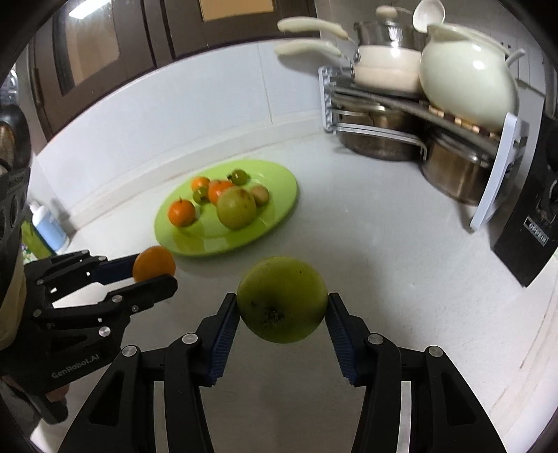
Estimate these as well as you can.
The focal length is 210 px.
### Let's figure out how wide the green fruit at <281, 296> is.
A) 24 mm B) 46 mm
B) 46 mm

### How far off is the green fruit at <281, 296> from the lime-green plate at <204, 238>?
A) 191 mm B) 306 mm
A) 191 mm

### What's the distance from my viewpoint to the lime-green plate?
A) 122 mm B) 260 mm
B) 260 mm

